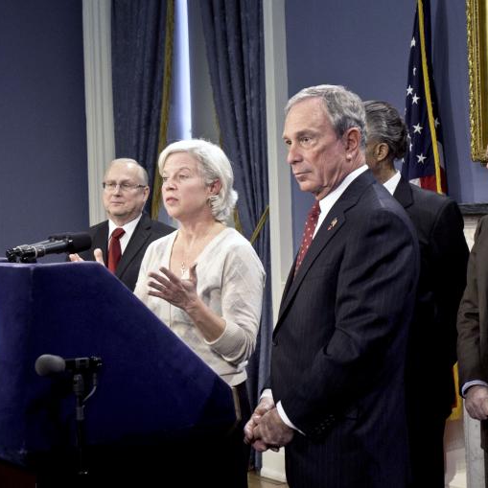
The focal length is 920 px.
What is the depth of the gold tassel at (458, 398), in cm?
428.1
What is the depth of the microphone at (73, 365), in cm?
160.5
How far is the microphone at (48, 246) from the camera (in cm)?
212.7
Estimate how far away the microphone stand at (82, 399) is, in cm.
168.1
